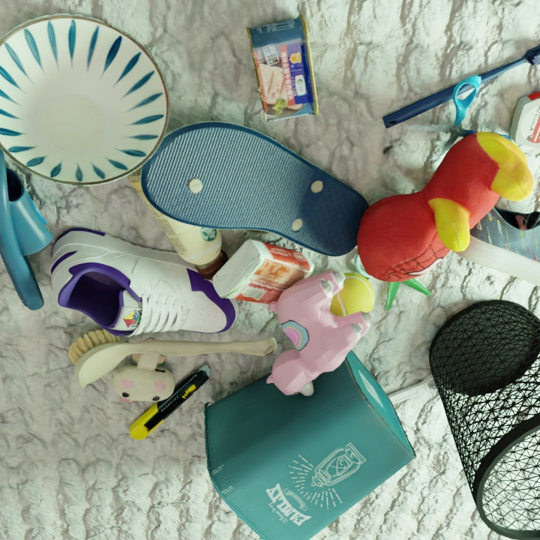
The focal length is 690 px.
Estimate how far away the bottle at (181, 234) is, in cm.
79.4
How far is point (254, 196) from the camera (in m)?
0.745
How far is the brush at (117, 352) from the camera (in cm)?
89.1
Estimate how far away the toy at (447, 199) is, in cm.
77.6
